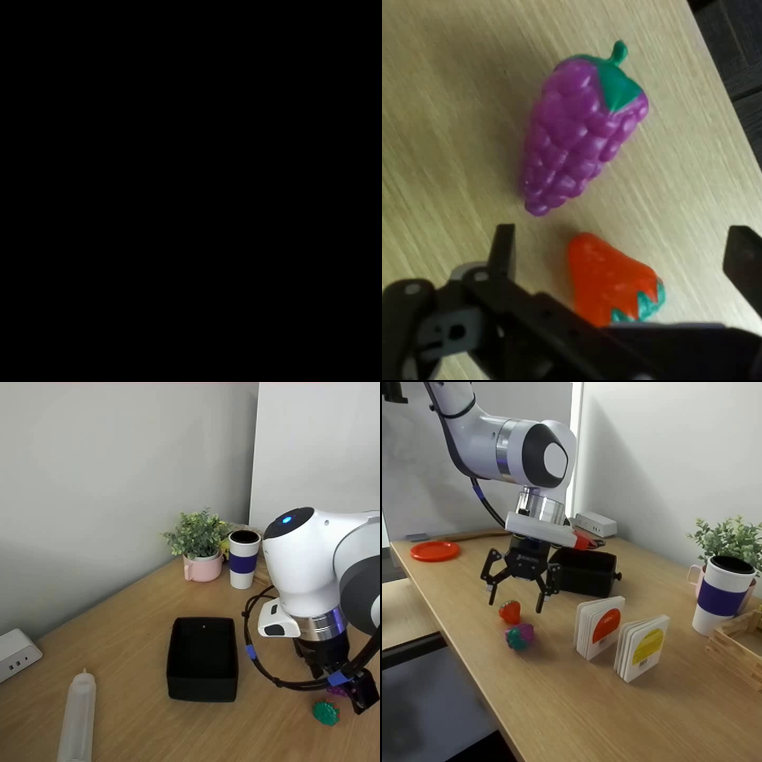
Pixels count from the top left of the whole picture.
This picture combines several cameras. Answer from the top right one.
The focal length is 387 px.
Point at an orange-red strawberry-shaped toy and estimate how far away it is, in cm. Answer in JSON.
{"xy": [605, 280], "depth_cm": 17.4}
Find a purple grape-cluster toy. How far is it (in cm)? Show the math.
Location: (576, 137)
Endpoints: (522, 191), (619, 67)
Span in pixels = sqrt((619 - 522)**2 + (191 - 67)**2) = 157 px
True span ~ 7.0 cm
Depth = focal length * true span / span in pixels = 387 * 7.0 / 157 = 17.3 cm
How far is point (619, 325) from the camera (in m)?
0.100
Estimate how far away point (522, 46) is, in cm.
19.6
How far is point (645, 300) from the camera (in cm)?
16.7
